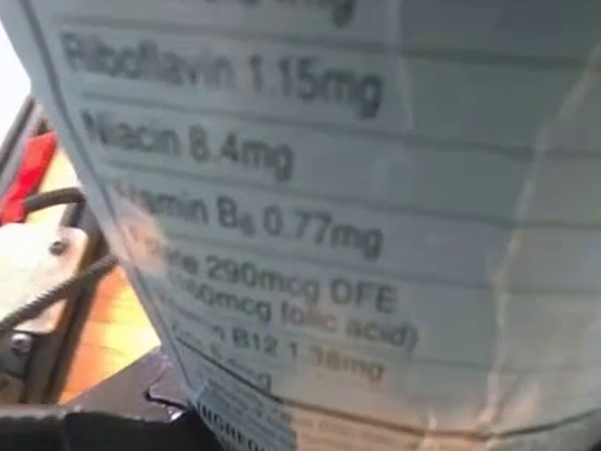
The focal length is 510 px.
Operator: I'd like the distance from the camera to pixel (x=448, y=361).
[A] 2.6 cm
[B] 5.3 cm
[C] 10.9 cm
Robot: [B] 5.3 cm
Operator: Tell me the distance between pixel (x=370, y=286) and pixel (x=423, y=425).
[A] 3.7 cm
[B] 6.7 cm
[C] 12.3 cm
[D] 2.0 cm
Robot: [D] 2.0 cm
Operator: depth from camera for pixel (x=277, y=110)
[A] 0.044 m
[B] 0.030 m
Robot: [A] 0.044 m
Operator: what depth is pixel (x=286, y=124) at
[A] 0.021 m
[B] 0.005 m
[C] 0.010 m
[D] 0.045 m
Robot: [D] 0.045 m
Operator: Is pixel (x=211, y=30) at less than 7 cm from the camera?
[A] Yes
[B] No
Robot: [A] Yes
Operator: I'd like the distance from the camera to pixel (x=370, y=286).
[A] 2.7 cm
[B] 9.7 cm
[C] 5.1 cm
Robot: [C] 5.1 cm
